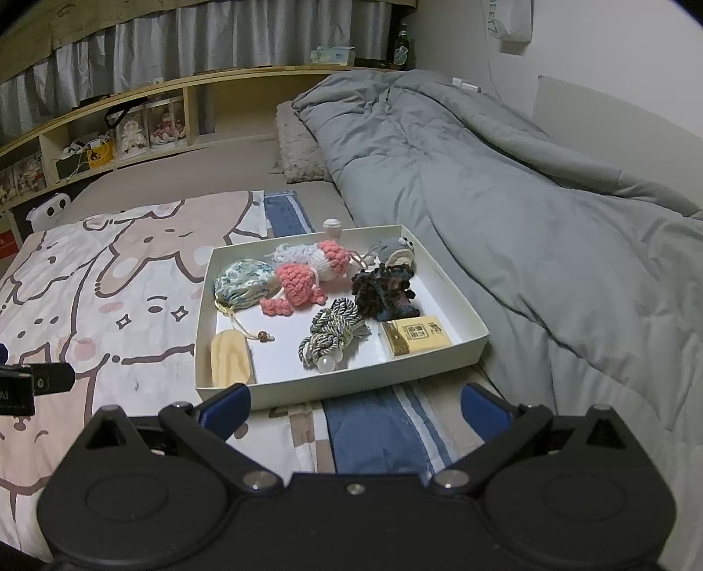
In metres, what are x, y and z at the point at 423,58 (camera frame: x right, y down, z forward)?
(0.294, -1.140, 1.180)

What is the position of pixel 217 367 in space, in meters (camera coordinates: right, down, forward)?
(-0.153, 0.068, 0.325)

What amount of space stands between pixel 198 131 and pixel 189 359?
1.284 m

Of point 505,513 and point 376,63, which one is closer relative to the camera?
point 505,513

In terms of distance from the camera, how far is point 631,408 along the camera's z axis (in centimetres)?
20.9

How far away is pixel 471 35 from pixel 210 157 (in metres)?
1.085

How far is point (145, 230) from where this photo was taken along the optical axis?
59.2cm

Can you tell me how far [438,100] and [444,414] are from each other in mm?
838

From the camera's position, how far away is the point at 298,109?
0.853 m

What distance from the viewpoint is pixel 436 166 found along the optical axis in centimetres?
57.0

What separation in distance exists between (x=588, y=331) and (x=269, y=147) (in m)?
1.150

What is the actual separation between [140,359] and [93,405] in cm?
9.1

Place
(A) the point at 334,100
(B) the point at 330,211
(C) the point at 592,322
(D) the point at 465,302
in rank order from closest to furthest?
(C) the point at 592,322 < (D) the point at 465,302 < (B) the point at 330,211 < (A) the point at 334,100

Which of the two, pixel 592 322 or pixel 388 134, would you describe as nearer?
pixel 592 322

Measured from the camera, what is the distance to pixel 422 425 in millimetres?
313

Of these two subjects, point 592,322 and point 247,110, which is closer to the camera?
point 592,322

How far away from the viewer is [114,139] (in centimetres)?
95.7

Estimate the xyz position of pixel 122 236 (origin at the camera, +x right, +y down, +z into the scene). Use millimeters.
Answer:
(-522, -150, 569)

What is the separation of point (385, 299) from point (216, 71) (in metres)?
1.303

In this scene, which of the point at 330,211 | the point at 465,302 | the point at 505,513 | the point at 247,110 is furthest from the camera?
the point at 247,110

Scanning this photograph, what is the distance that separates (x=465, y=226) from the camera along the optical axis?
1.441 feet

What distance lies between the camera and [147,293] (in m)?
0.449

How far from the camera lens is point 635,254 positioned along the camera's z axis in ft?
1.151
